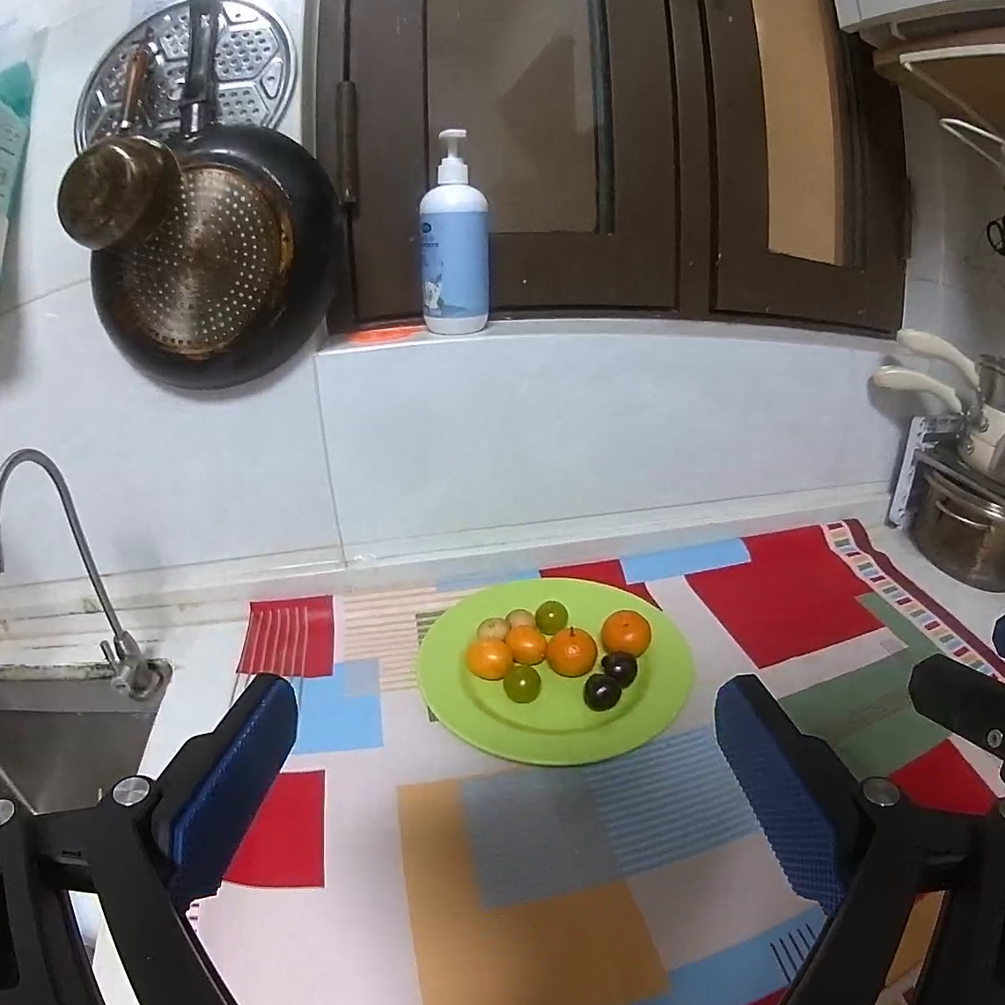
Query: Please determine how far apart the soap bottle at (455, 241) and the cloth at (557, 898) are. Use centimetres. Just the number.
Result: 48.1
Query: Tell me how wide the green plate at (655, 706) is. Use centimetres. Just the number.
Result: 22.0
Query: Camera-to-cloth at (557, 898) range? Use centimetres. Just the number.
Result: 25.8
